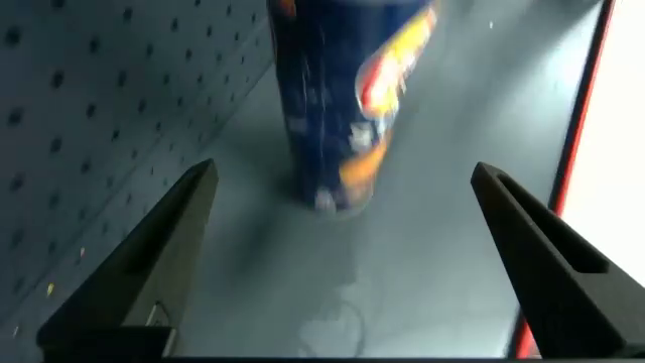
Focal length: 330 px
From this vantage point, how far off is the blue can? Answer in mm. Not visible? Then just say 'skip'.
134 mm
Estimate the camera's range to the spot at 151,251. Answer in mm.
87 mm
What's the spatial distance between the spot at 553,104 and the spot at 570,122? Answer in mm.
23 mm
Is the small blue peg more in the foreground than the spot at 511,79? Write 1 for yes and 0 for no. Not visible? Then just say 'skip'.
skip
